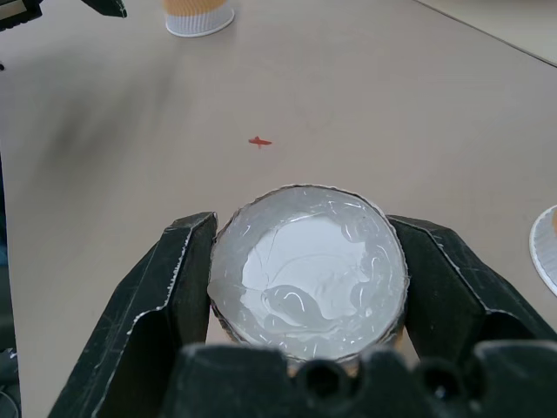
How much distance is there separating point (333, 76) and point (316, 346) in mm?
245

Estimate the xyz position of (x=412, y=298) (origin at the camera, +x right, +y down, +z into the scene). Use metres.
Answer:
(0.035, 0.023, 0.085)

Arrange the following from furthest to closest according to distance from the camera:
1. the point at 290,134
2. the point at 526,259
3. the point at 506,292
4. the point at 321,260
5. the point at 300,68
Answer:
1. the point at 300,68
2. the point at 290,134
3. the point at 526,259
4. the point at 321,260
5. the point at 506,292

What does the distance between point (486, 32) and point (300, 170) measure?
22.0 cm

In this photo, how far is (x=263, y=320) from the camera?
83 millimetres

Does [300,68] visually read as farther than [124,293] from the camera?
Yes

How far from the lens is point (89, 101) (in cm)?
28.6

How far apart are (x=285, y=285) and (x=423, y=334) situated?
0.035m

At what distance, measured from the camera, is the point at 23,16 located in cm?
23.4

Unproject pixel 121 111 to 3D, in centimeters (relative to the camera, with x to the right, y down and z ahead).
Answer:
(-12.1, -7.6, 27.4)

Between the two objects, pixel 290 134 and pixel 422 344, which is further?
pixel 290 134

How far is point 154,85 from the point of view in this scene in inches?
11.49

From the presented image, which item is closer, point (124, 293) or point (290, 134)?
point (124, 293)

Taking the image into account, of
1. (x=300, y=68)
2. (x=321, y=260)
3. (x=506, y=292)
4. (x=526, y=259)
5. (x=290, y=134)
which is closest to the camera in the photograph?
(x=506, y=292)

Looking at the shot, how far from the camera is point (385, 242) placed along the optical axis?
8.5cm

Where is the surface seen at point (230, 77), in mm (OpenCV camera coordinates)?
(-36, -109, 290)

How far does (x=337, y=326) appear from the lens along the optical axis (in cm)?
7.8

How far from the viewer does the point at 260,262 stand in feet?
0.297

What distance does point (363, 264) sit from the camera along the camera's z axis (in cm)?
8.4

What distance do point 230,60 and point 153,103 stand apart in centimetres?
8.0

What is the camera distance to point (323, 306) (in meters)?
0.081

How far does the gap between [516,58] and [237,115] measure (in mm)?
223

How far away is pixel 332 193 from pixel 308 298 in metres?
0.030
